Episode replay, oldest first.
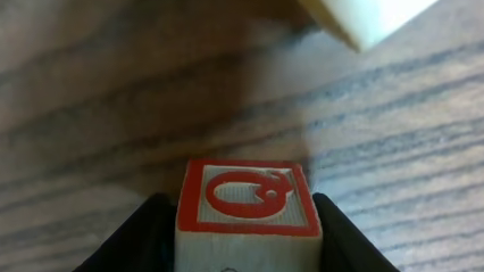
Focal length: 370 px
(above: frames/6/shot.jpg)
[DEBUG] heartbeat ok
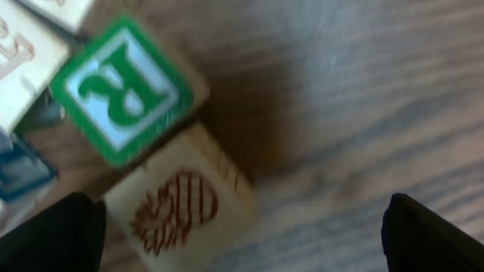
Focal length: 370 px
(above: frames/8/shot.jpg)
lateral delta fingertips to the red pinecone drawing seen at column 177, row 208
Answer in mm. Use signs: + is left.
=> 12
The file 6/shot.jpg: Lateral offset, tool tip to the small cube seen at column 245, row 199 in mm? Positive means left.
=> -5
